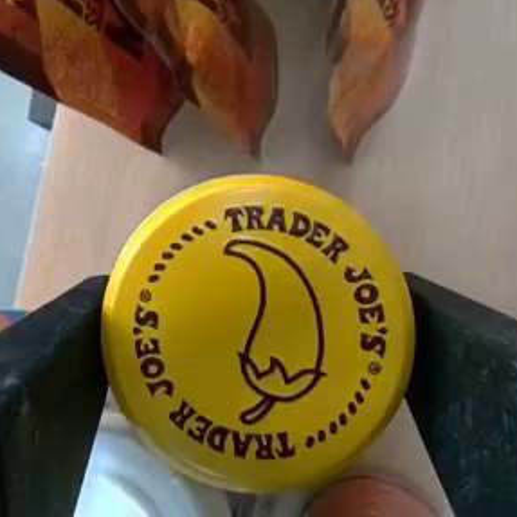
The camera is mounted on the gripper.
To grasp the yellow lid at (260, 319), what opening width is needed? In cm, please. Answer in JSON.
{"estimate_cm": 4.5}
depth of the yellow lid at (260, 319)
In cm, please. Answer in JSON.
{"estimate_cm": 8.4}
